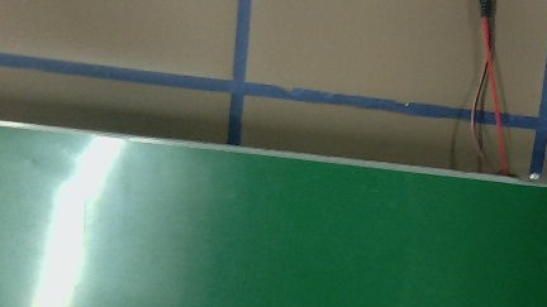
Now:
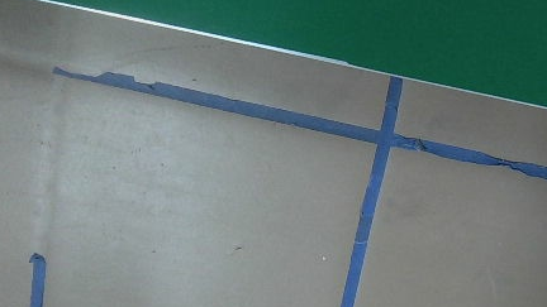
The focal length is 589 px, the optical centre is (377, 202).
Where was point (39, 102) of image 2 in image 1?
out of view
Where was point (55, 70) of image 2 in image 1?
out of view
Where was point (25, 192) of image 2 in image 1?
out of view
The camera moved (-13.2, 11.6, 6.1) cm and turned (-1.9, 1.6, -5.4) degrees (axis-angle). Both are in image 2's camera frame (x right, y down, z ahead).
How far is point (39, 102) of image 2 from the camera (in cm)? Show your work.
Match in image 1: out of view, so can't triangulate
Depth by eye ≈ 44.0 cm
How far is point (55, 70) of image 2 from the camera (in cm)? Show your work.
Match in image 1: out of view, so can't triangulate
Depth by eye ≈ 43.4 cm
